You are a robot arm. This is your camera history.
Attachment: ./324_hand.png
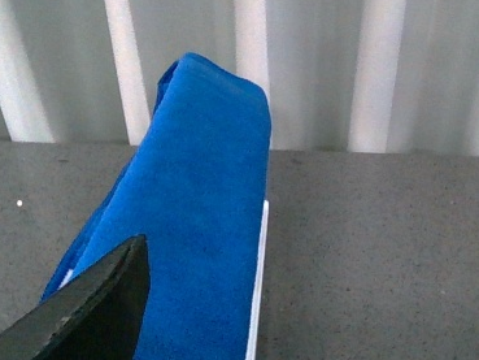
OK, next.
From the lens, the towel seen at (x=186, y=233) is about 335 mm away.
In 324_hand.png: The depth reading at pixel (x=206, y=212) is 353 mm.
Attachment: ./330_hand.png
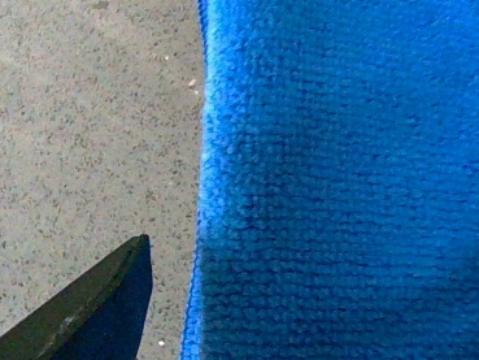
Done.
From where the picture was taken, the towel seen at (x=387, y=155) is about 107 mm away.
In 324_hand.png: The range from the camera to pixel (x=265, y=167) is 425 mm.
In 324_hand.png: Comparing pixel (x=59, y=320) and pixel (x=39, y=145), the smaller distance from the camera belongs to pixel (x=59, y=320).
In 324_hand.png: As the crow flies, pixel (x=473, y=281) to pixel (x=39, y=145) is 548 mm.
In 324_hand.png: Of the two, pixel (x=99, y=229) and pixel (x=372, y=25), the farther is pixel (x=372, y=25).
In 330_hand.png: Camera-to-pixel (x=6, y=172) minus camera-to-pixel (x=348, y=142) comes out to 260 mm.
